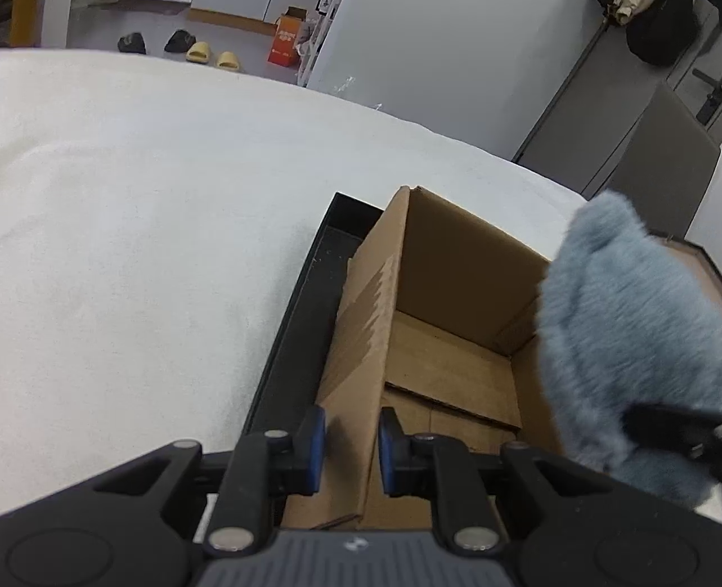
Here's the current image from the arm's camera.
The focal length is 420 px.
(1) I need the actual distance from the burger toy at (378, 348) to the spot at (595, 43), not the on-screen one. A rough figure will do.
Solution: I can't find the burger toy in this picture.
(2) Where in the image do you see the black tray, and how far from the camera (in centimeters)?
Solution: (297, 335), 26 centimetres
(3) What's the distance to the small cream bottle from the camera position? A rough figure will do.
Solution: I can't find the small cream bottle in this picture.
(4) Which is closer to where the photo was taken from, the spot at (481, 413) or the open cardboard box at (449, 335)?
Solution: the spot at (481, 413)
(5) Locate the plush toy and estimate the distance from the camera (centimeters).
Solution: (635, 335), 12 centimetres
